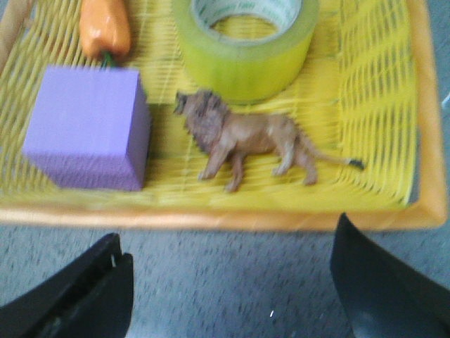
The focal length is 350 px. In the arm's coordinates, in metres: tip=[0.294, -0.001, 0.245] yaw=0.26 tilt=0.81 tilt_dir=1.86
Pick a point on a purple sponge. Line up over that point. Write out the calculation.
Purple sponge: pixel (88, 134)
Going straight down, the gripper lands at: (239, 293)
Gap right in the picture: about -0.085 m
Gap up in the picture: about 0.085 m
Picture right, in the arm's axes = (cos(yaw), sin(yaw)) = (cos(0.26), sin(0.26)) = (0.966, 0.257)
Picture up, in the arm's axes = (-sin(yaw), cos(yaw)) = (-0.257, 0.966)
Move = gap right * picture right + gap up * picture up = -0.085 * (0.966, 0.257) + 0.085 * (-0.257, 0.966) = (-0.104, 0.060) m
Target = tip + move = (0.294, -0.001) + (-0.104, 0.060) = (0.190, 0.059) m
Length of the move = sqrt((-0.104)^2 + 0.060^2) = 0.120 m
Lined up before the move (within 0.02 m)? 0.120 >= 0.02, so no
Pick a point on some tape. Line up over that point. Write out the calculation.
Tape: pixel (247, 70)
Going straight down, the gripper lands at: (239, 293)
Gap right in the picture: about 0.013 m
Gap up in the picture: about 0.147 m
Picture right, in the arm's axes = (cos(yaw), sin(yaw)) = (cos(0.26), sin(0.26)) = (0.966, 0.257)
Picture up, in the arm's axes = (-sin(yaw), cos(yaw)) = (-0.257, 0.966)
Move = gap right * picture right + gap up * picture up = 0.013 * (0.966, 0.257) + 0.147 * (-0.257, 0.966) = (-0.025, 0.145) m
Target = tip + move = (0.294, -0.001) + (-0.025, 0.145) = (0.269, 0.144) m
Length of the move = sqrt((-0.025)^2 + 0.145^2) = 0.147 m
Lined up before the move (within 0.02 m)? 0.147 >= 0.02, so no
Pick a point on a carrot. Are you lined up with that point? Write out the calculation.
Carrot: pixel (105, 33)
Going straight down, the gripper lands at: (239, 293)
Gap right in the picture: about -0.096 m
Gap up in the picture: about 0.190 m
Picture right, in the arm's axes = (cos(yaw), sin(yaw)) = (cos(0.26), sin(0.26)) = (0.966, 0.257)
Picture up, in the arm's axes = (-sin(yaw), cos(yaw)) = (-0.257, 0.966)
Move = gap right * picture right + gap up * picture up = -0.096 * (0.966, 0.257) + 0.190 * (-0.257, 0.966) = (-0.142, 0.159) m
Target = tip + move = (0.294, -0.001) + (-0.142, 0.159) = (0.152, 0.158) m
Length of the move = sqrt((-0.142)^2 + 0.159^2) = 0.213 m
Lined up (within 0.02 m)? 0.213 >= 0.02, so no
